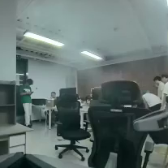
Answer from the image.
The spot at (80, 6) sits 8.5 feet from the camera.
The distance of the spot at (45, 144) from the spot at (48, 13) is about 9.9 feet.
In this image, the depth of the spot at (111, 20) is roughly 10.7 feet.
Of the spot at (14, 14) and the spot at (48, 13), the lower depth value goes to the spot at (14, 14).
In the real scene, the spot at (80, 6) and the spot at (54, 26) are separated by 3.0 feet, point to point.
A string stretched from the spot at (111, 20) to the spot at (14, 14) would measure 8.1 feet.
From the look of it, the spot at (6, 25) is 5.0 feet from the camera.
